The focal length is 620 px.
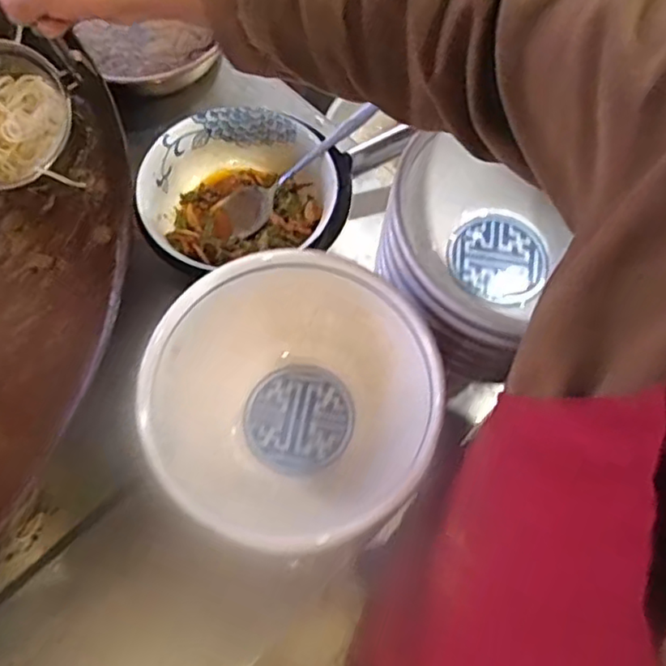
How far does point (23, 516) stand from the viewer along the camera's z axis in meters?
0.572

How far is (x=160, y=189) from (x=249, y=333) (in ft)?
0.864

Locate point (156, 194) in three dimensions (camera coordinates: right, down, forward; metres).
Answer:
(-0.184, -0.145, 0.645)

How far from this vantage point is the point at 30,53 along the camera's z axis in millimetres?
570

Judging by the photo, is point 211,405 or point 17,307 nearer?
point 211,405

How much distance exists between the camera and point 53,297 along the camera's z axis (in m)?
0.579

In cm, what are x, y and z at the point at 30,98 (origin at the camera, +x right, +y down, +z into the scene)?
(-30.0, -23.2, 61.1)

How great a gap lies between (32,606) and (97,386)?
0.186 meters

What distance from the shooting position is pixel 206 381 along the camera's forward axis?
0.460m

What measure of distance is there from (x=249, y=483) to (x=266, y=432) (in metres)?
0.045

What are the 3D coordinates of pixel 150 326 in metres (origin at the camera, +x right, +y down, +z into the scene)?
(-0.173, -0.006, 0.582)

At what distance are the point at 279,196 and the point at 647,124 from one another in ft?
1.520

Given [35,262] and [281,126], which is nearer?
[35,262]

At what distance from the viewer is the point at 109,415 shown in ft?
1.844

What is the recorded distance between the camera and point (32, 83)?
2.002 ft

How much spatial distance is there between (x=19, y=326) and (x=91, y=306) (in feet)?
0.220

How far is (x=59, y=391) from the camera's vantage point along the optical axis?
1.823 ft

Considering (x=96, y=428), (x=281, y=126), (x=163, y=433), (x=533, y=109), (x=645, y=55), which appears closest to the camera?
(x=645, y=55)

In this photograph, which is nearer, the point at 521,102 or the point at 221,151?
the point at 521,102

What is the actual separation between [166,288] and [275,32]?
0.285m

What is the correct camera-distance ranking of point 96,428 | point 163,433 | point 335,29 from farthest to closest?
1. point 96,428
2. point 163,433
3. point 335,29

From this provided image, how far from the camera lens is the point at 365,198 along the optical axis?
0.710 meters

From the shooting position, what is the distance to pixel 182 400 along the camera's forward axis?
449 mm
